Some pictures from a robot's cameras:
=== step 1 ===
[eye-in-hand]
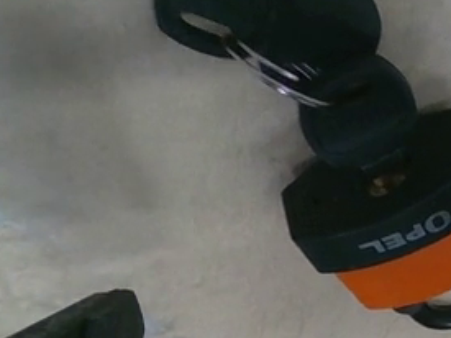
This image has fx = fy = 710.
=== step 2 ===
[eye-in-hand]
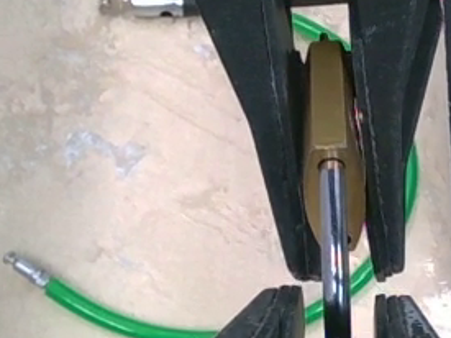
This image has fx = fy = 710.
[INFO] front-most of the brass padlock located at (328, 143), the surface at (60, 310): The brass padlock located at (328, 143).
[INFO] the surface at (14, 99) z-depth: 56 centimetres.
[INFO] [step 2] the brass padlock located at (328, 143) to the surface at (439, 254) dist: 40 centimetres.
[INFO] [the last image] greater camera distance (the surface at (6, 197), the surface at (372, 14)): The surface at (6, 197).
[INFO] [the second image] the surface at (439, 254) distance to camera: 51 centimetres.
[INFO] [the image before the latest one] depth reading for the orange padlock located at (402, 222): 14 centimetres.
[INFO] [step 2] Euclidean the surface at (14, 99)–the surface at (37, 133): 4 centimetres.
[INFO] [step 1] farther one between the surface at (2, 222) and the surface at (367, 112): The surface at (2, 222).
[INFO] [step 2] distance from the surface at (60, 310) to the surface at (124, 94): 17 centimetres.
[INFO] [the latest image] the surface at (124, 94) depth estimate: 57 centimetres.
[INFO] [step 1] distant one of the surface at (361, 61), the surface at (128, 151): The surface at (128, 151).
